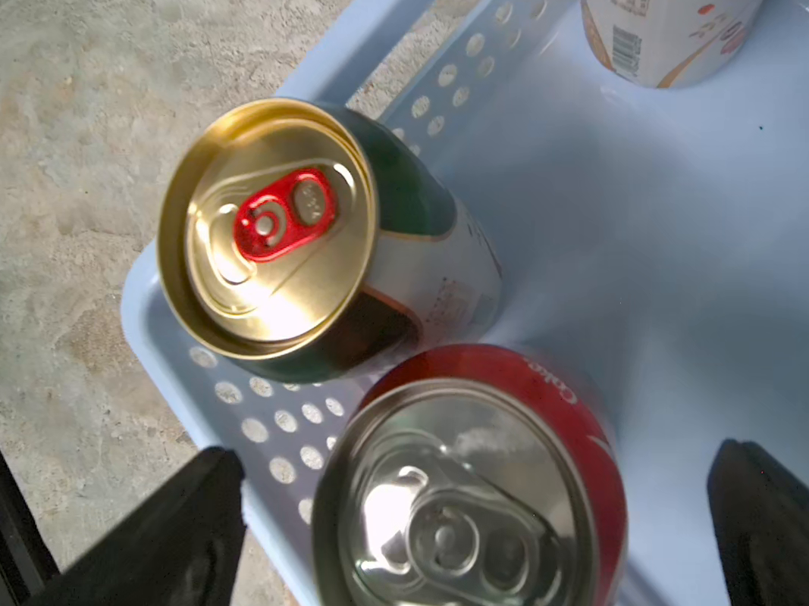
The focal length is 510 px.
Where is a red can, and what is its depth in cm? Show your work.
Position in the image: (470, 520)
Edge pixels: (313, 529), (626, 529)
Apparent size = 626 - 313 = 313 px
Physical size ≈ 6.0 cm
Depth = focal length × physical size / apparent size = 510 × 6.0 / 313 = 9.8 cm
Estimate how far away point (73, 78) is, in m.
0.30
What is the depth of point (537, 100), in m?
0.22
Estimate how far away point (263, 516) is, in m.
0.14
